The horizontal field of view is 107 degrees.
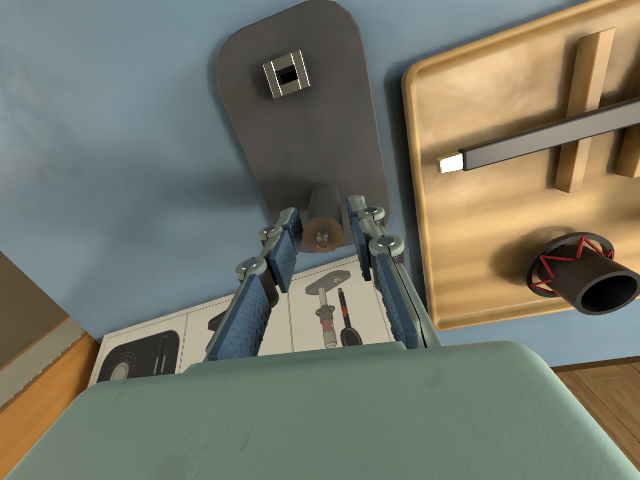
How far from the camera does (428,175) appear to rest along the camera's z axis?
230mm

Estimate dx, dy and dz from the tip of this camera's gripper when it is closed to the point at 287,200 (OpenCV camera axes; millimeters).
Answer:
(-35, -30, 64)

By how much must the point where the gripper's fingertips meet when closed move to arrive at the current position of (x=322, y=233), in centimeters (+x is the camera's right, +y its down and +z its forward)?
(-0.1, 0.5, -1.8)

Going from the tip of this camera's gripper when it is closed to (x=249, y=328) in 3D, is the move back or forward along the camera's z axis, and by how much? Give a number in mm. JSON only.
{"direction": "back", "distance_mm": 74}

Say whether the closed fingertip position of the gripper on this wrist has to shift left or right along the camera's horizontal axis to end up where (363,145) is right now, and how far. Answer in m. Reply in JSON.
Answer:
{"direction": "right", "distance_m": 0.036}

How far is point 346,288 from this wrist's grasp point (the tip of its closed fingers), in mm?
113

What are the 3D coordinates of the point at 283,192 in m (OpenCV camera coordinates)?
(-0.036, -0.046, 0.231)

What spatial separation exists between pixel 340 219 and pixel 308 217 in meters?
0.022

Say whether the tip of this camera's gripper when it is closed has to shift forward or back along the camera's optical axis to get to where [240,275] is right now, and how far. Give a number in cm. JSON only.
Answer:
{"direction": "back", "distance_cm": 5.6}

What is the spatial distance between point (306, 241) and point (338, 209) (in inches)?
1.45

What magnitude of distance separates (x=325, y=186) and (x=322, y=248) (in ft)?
0.270

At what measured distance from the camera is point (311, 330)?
25.2 centimetres

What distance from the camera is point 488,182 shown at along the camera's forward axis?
0.231 m

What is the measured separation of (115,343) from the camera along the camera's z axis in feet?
1.130

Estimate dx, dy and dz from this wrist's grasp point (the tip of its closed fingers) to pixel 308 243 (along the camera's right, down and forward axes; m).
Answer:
(-0.010, 0.011, -0.009)

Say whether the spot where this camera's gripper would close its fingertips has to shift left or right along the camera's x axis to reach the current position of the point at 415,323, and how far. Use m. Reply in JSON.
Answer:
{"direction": "right", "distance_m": 0.026}

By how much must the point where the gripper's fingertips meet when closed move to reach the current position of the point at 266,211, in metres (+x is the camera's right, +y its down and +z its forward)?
(-0.061, -0.022, 0.090)

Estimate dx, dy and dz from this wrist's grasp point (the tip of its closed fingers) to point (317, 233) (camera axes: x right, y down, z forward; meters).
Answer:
(-0.004, 0.005, -0.013)

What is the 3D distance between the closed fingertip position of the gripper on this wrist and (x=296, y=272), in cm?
14.1

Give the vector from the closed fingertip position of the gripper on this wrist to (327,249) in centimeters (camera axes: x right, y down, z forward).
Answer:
(0.3, 1.5, -0.7)
